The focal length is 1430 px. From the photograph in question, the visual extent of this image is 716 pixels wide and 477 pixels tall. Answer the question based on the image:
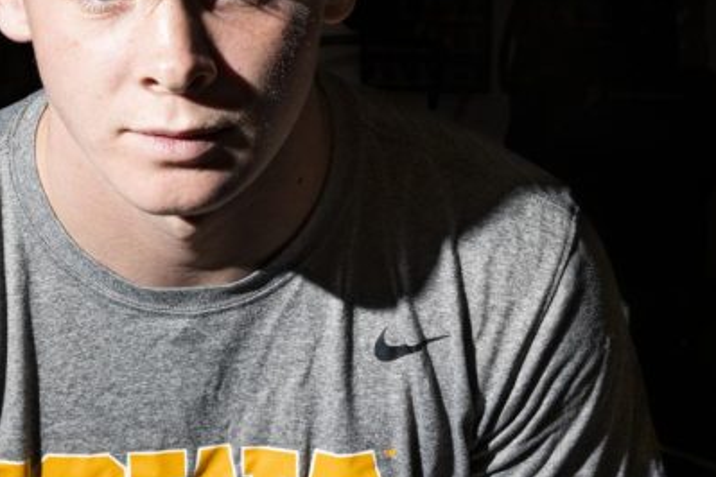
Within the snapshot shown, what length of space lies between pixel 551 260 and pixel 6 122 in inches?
16.2

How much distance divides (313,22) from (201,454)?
1.05 ft

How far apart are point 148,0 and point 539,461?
0.44 meters

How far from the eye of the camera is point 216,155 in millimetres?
858

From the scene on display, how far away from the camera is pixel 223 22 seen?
84cm

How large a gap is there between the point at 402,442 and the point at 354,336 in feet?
0.26

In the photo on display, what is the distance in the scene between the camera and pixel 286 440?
1.00 metres

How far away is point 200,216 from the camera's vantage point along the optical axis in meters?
0.91

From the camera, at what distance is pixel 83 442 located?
3.26 feet

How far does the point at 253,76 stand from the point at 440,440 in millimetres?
317

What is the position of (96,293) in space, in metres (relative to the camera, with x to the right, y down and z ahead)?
(-0.18, 0.04, 0.98)

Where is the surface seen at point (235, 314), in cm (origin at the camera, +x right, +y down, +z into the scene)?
(-8, 5, 99)

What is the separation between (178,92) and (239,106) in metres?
0.04

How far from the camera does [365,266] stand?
1.02 metres

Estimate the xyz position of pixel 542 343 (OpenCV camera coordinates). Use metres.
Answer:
(0.12, 0.07, 1.00)

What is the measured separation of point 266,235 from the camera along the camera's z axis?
0.98 meters

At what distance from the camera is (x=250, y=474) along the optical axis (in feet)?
3.30

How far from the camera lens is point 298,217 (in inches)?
39.6
